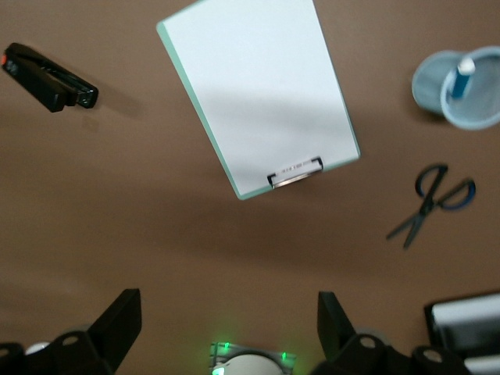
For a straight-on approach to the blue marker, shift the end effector 9.8 inches right and 6.8 inches up.
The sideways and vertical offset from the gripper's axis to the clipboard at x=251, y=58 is 0.5 inches right and 8.7 inches up.
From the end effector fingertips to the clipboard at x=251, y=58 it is 15.2 inches.
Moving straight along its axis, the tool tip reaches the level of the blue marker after 7.2 inches.
